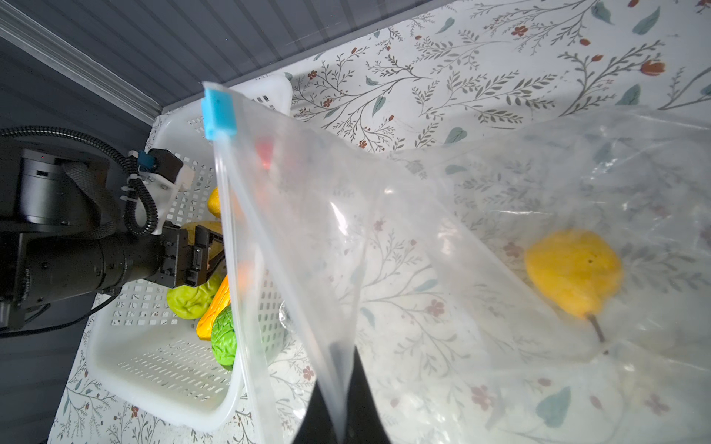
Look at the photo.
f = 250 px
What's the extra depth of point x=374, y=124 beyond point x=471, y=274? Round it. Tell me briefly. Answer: Relative to the camera, point x=374, y=124 is deeper than point x=471, y=274 by 10 cm.
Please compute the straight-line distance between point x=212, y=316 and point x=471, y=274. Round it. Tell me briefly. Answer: Straight-line distance, point x=212, y=316 to point x=471, y=274: 31 cm.
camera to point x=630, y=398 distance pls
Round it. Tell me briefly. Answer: The distance from the camera to point x=630, y=398 is 18 cm.
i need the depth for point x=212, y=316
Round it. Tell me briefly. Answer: Along the camera's viewing axis, point x=212, y=316 is 32 cm out.
